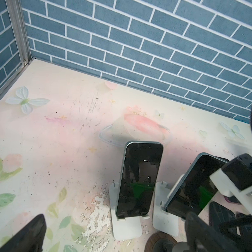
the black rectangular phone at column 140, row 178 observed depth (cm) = 26
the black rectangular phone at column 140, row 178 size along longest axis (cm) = 15
